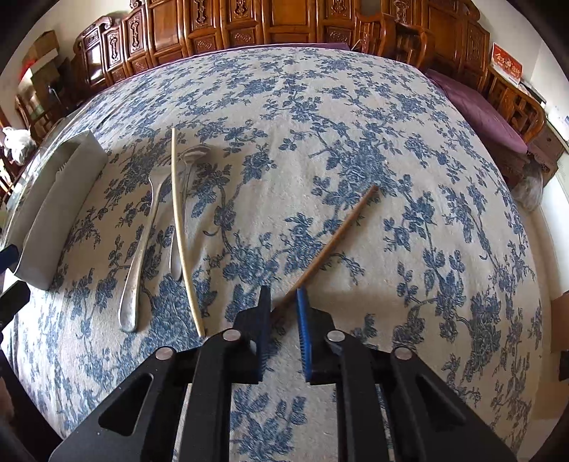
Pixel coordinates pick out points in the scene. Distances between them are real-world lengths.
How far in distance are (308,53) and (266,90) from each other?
23.9 cm

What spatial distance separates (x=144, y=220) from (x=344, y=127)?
0.706 feet

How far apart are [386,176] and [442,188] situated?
0.06 meters

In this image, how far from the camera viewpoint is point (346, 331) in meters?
0.12

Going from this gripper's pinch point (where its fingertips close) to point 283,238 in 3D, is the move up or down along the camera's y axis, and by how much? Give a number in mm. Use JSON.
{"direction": "up", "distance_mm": 37}

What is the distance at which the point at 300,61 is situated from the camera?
1.047 feet

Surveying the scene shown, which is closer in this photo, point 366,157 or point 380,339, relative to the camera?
point 380,339

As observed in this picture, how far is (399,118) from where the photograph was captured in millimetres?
218

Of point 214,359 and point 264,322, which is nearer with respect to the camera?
point 214,359

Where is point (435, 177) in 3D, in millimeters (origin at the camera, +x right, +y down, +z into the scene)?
(149, -61, 171)

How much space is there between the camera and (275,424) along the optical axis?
0.09m

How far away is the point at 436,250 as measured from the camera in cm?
13.8

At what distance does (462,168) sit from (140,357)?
0.35 meters

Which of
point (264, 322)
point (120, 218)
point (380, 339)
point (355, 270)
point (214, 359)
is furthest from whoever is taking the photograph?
point (120, 218)

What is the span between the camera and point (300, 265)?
0.456 ft

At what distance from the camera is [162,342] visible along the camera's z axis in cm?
11.8

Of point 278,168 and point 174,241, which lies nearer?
point 174,241

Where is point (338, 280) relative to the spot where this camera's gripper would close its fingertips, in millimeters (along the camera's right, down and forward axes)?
(34, -11, 4)

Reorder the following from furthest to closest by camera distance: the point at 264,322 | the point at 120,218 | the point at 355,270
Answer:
the point at 120,218 → the point at 355,270 → the point at 264,322

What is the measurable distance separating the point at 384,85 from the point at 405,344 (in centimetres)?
36.8

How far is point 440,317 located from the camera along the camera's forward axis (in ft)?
0.38

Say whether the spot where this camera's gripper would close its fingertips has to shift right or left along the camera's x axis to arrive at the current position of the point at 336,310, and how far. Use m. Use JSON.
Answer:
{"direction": "right", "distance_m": 0.031}

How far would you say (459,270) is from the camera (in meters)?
0.13

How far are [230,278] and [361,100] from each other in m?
0.27

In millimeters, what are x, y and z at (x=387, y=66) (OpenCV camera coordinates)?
(231, -384, 328)

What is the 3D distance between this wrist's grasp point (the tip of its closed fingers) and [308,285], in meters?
0.02

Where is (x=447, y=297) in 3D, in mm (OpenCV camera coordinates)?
(118, 41, 121)
